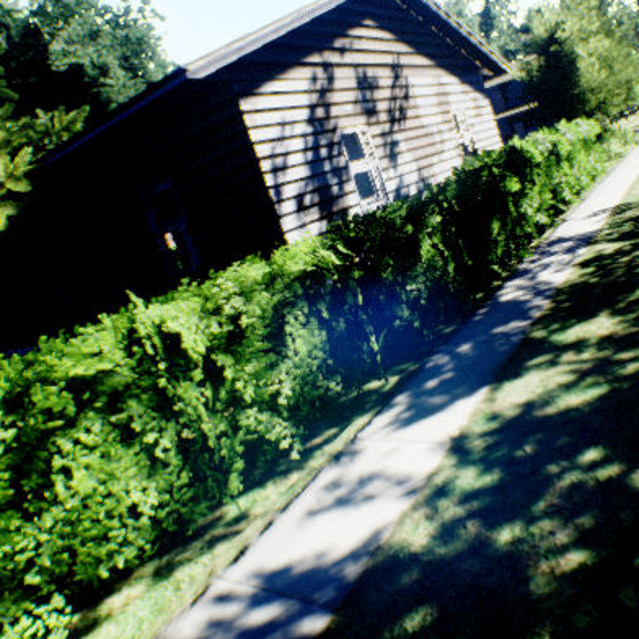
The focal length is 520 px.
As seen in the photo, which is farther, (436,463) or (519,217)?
(519,217)

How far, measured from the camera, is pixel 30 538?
165 inches

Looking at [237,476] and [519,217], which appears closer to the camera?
[237,476]

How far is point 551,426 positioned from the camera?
174 inches

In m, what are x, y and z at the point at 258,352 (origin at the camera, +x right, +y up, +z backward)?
(-0.62, -0.31, -5.75)

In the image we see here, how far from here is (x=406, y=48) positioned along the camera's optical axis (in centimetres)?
1125

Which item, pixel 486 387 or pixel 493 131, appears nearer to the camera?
pixel 486 387

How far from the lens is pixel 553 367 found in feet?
17.6

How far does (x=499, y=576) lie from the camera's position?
3.26 metres

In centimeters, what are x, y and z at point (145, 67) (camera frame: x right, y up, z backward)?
(-1095, 1604, -3243)

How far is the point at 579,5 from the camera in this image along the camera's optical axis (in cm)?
1777

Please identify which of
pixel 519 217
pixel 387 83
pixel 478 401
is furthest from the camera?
pixel 387 83

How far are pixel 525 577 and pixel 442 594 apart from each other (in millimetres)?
498

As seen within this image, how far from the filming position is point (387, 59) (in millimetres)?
10557

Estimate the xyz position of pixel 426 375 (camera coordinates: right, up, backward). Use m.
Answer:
(1.32, -0.65, -6.40)

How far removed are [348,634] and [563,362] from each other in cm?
342

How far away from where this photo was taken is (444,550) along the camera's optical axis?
3633mm

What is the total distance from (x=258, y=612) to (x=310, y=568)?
1.38 ft

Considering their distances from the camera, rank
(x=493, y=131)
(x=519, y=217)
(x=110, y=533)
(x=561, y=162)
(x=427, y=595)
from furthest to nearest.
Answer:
1. (x=493, y=131)
2. (x=561, y=162)
3. (x=519, y=217)
4. (x=110, y=533)
5. (x=427, y=595)

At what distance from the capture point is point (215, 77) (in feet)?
23.4

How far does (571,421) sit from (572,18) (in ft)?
57.1

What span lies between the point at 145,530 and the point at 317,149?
19.9ft

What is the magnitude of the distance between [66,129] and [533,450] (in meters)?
9.93
